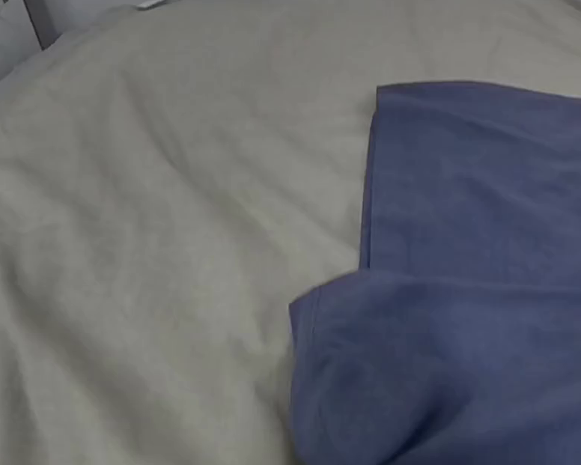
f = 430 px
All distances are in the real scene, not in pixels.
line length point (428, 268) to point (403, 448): 4 inches.
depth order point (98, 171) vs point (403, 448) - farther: Point (98, 171).
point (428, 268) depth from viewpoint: 8 inches.
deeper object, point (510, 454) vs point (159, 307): Point (159, 307).
